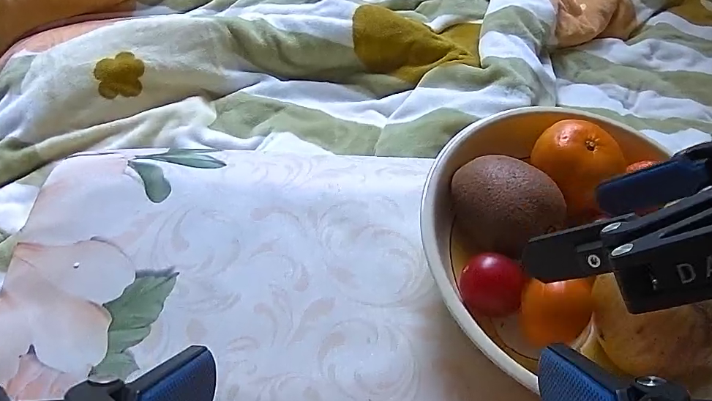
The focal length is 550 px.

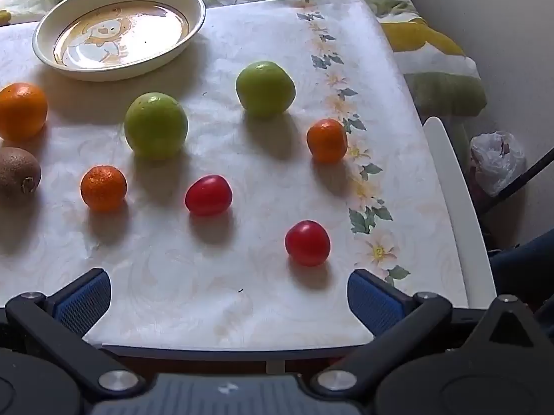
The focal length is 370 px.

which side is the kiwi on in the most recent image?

left

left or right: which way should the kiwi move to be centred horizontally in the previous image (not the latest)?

left

